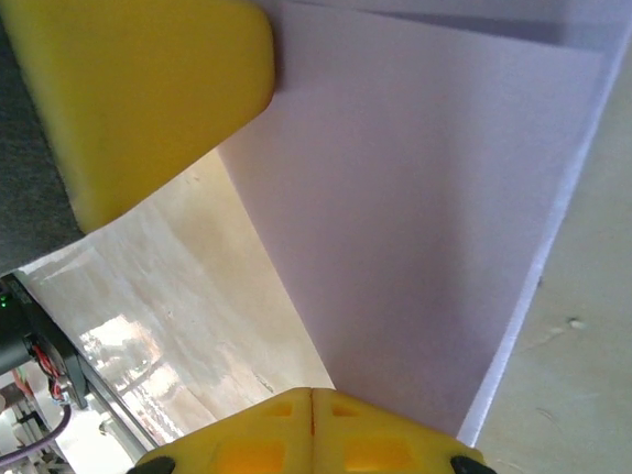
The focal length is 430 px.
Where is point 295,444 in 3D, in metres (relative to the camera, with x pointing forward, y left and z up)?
(0.066, 0.003, -0.032)

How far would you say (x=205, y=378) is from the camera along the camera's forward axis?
0.510ft

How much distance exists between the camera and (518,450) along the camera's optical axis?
0.071 metres

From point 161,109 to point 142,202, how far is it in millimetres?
83

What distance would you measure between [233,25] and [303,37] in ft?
0.038

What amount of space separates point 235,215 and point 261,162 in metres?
0.019

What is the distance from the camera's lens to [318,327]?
0.097 m

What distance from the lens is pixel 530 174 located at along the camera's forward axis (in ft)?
0.178

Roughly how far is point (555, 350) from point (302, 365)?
0.203 feet

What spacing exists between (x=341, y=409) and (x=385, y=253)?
0.100 ft

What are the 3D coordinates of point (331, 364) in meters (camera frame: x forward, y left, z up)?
(0.098, -0.004, -0.029)

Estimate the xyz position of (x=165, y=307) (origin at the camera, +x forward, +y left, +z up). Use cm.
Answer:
(15.5, 5.5, -2.6)

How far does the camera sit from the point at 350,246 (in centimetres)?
8.0

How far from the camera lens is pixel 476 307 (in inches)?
2.63

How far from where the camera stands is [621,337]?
5.4 centimetres

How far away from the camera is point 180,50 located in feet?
0.192

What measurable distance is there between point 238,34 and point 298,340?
6.8cm

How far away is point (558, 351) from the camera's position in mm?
60

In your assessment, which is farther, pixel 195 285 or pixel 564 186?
pixel 195 285

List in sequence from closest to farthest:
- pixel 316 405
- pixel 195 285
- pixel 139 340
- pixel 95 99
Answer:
pixel 95 99 → pixel 316 405 → pixel 195 285 → pixel 139 340

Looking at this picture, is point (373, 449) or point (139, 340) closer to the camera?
point (373, 449)

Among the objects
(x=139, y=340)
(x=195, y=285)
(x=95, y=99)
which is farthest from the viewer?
(x=139, y=340)
